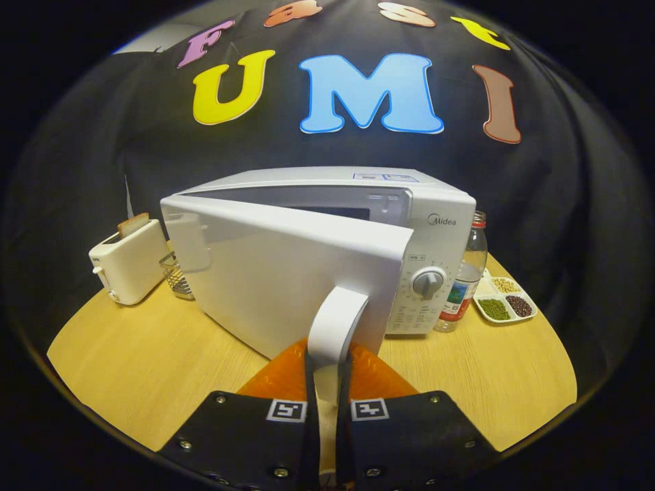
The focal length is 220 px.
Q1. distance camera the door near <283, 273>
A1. 14.6 cm

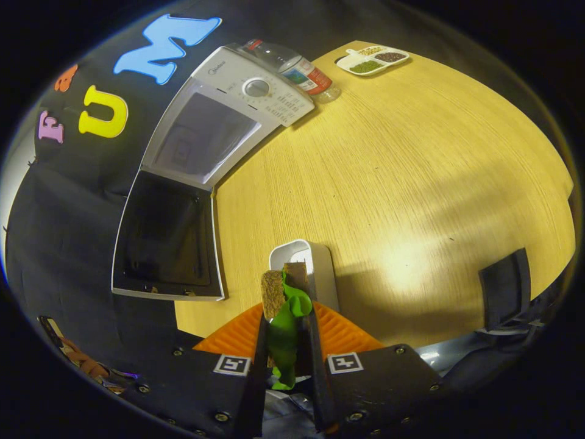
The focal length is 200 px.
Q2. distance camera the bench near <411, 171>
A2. 21.0 cm

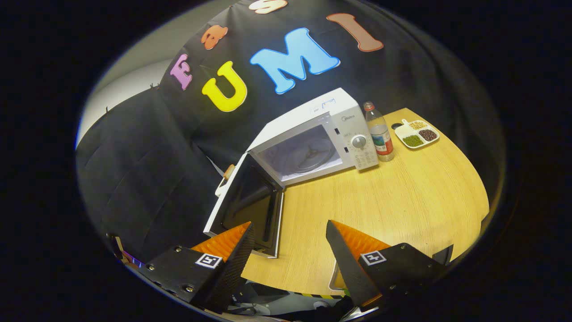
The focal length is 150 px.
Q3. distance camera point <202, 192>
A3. 94.6 cm

